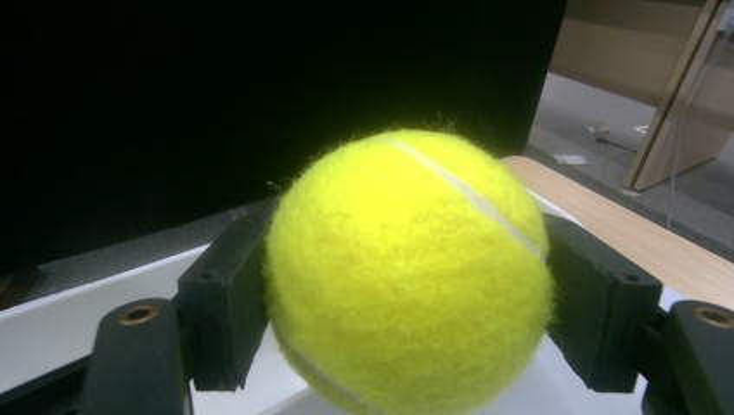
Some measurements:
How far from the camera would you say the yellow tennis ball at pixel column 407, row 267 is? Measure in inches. 2.7 inches.
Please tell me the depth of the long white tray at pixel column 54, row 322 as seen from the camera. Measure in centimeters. 16.2 centimeters.
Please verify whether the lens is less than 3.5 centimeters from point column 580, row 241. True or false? False.
